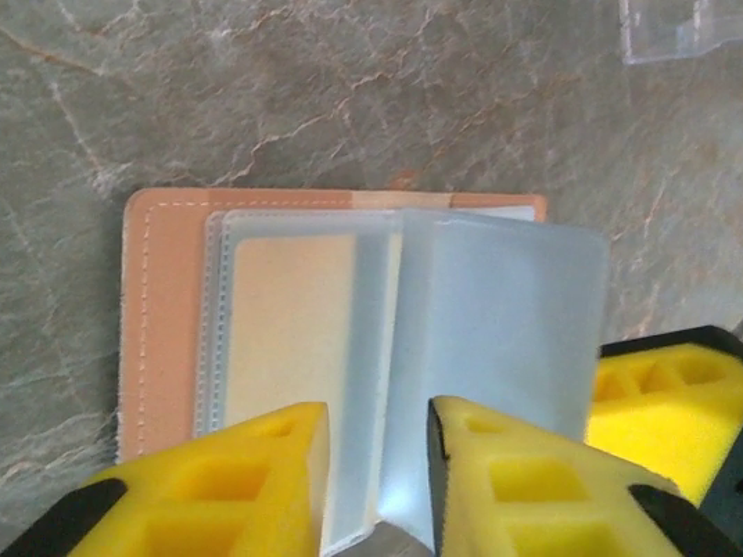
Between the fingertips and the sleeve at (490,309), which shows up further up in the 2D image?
The sleeve at (490,309)
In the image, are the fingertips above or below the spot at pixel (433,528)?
Above
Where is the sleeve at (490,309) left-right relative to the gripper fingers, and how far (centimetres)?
Right by 2.8 cm
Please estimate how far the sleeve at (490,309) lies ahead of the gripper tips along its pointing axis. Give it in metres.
0.046 m
